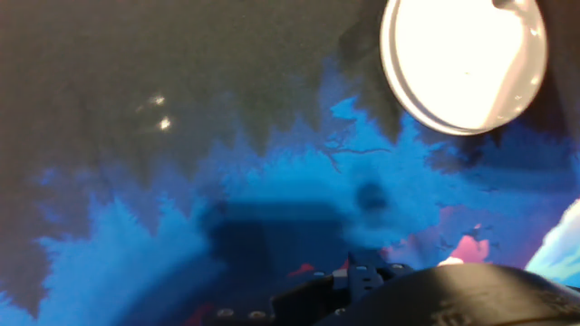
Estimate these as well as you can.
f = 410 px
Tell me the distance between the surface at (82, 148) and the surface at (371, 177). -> Around 8.1 in, point to point.
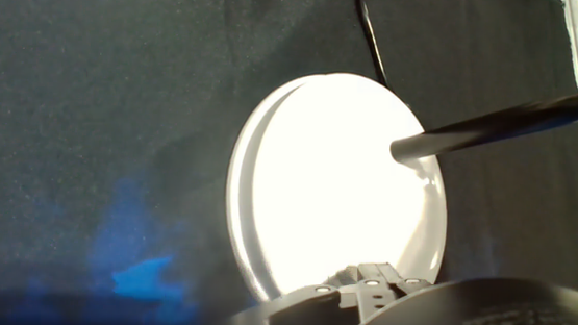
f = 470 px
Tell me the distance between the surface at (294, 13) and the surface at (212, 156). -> Around 3.9 in, point to point.
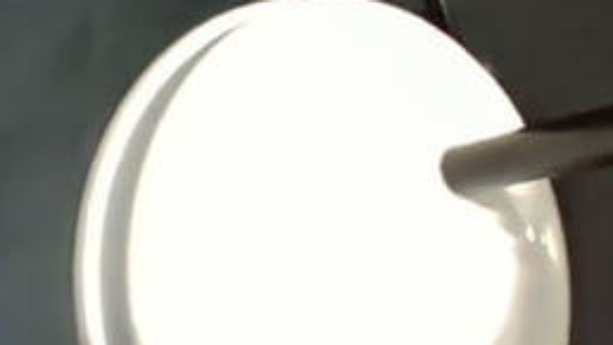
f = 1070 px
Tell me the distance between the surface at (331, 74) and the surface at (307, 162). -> Around 0.9 in, point to point.
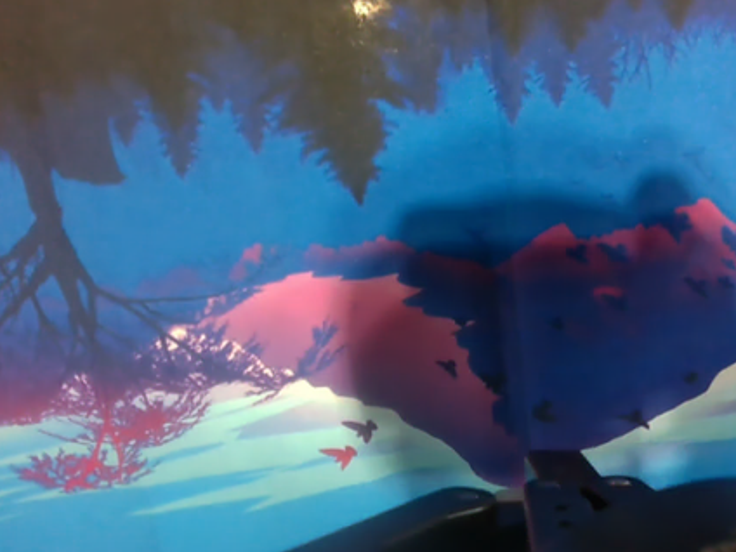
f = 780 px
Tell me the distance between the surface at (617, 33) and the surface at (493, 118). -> Around 2.9 in, point to point.
